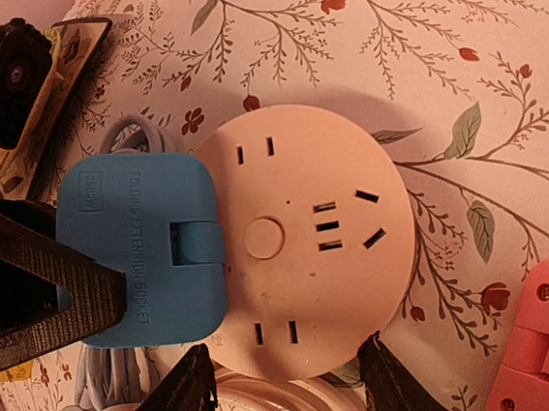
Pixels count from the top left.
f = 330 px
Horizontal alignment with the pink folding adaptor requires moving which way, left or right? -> right
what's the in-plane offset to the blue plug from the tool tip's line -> 0.042 meters left and 0.034 meters up
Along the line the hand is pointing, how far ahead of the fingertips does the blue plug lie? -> around 0.015 meters
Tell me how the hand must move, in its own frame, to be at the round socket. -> 0.008 meters right, 0.027 meters up and 0.027 meters forward
